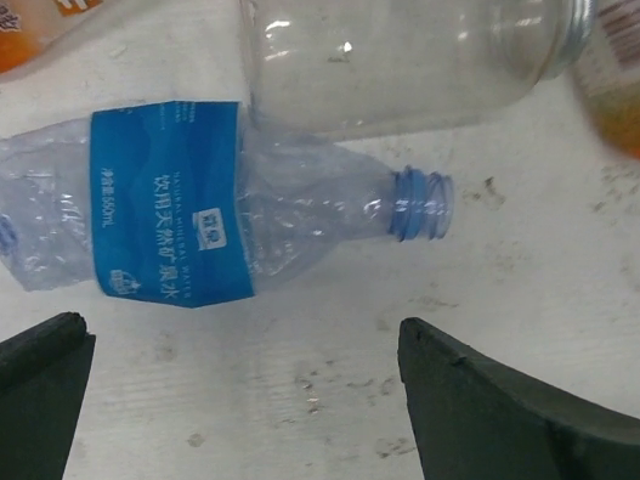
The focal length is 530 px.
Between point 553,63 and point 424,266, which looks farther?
point 424,266

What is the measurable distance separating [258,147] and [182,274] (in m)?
0.070

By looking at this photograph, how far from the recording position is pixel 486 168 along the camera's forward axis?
266mm

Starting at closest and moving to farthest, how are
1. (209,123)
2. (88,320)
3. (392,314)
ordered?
(209,123), (88,320), (392,314)

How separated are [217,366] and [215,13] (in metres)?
0.166

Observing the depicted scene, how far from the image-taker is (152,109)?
0.719 feet

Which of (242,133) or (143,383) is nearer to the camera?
(242,133)

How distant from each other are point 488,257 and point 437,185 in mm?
62

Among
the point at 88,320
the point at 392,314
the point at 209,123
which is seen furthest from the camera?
the point at 392,314

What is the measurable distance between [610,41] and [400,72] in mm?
84

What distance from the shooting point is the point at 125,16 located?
235mm

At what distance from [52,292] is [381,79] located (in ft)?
0.611

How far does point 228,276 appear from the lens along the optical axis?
206mm

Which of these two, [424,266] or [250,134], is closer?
[250,134]

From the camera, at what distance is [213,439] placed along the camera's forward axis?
0.833 ft

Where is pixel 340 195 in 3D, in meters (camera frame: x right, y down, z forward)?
(0.008, -0.019, 0.232)

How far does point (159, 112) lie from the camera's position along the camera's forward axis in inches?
8.62

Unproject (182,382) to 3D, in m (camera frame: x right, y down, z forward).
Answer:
(-0.068, 0.070, 0.250)

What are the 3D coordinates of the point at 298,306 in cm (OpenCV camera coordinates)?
(-1.1, 3.3, 25.6)

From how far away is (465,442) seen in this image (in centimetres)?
10.1

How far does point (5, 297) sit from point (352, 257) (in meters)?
0.168

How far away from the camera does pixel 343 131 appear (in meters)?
0.254

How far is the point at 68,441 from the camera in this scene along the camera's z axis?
12.4 cm
